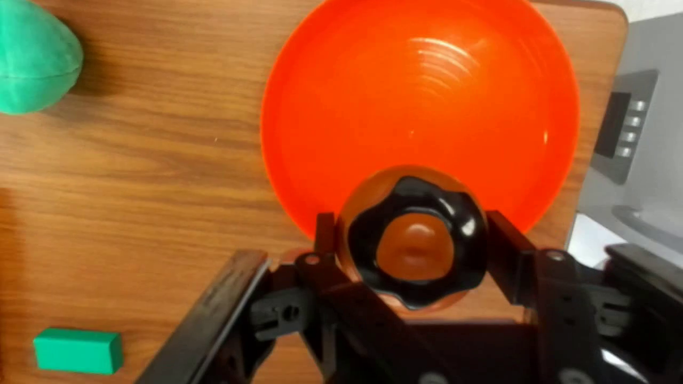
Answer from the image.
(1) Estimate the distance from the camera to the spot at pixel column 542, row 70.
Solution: About 0.227 m
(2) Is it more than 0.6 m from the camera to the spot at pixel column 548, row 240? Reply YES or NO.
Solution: NO
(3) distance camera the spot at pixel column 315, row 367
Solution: About 0.301 m
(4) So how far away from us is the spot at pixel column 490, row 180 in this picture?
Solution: About 0.249 m
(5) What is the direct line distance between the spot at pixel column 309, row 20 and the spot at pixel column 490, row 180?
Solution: About 0.147 m
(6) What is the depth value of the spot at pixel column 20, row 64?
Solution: About 0.201 m
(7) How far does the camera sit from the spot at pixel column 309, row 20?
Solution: About 0.219 m
